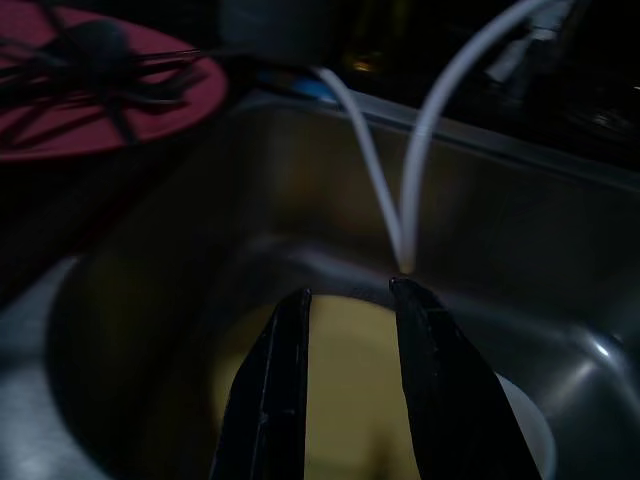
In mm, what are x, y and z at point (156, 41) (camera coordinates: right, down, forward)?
(-107, -125, 263)

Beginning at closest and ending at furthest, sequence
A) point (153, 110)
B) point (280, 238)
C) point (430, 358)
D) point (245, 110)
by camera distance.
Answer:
point (430, 358), point (153, 110), point (245, 110), point (280, 238)

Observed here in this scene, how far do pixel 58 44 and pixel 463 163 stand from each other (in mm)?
294

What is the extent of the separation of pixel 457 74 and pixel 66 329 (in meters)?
0.264

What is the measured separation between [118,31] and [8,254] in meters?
0.163

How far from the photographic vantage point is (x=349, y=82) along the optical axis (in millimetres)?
376

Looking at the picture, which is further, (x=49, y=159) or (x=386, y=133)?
(x=386, y=133)

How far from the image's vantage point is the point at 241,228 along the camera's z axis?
0.379m

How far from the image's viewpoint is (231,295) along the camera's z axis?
362mm

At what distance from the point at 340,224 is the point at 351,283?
64 mm

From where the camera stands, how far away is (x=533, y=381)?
0.387 m

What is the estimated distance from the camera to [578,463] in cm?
34.0

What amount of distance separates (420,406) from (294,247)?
33.8 centimetres

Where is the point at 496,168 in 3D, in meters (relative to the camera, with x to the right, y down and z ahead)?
(0.151, -0.052, 0.337)

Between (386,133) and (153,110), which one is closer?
(153,110)

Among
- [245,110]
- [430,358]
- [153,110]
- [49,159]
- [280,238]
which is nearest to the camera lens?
[430,358]

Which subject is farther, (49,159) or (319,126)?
(319,126)

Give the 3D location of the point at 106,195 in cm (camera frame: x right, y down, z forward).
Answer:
(-10.0, -1.6, 18.6)

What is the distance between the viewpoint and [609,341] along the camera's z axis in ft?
1.325

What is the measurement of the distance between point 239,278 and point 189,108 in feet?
0.650

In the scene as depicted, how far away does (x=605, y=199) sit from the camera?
0.350m

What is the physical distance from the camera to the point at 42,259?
0.506ft

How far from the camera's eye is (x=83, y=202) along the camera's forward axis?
174 mm
